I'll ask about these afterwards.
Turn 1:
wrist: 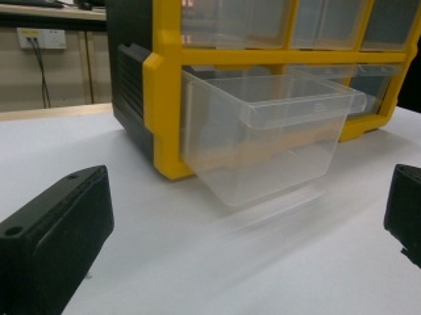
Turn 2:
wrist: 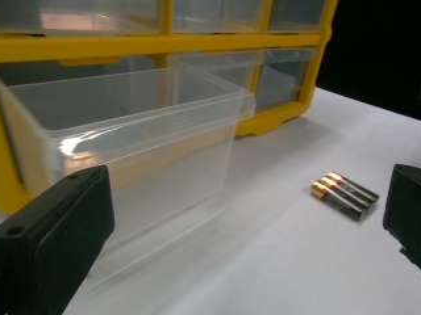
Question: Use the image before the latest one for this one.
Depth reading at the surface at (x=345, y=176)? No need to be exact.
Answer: 0.31 m

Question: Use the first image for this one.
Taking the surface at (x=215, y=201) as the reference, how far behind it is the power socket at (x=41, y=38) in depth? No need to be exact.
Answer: 0.82 m

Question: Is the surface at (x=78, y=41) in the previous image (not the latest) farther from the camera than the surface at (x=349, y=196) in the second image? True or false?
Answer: True

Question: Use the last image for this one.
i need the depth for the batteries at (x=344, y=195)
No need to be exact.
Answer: 0.26 m

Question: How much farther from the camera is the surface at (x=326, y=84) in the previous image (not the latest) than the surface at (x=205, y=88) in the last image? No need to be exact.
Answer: 0.05 m

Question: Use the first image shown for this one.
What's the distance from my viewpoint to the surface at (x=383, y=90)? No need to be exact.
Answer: 0.42 m

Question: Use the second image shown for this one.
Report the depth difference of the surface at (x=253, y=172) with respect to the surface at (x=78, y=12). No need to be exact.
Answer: 0.11 m

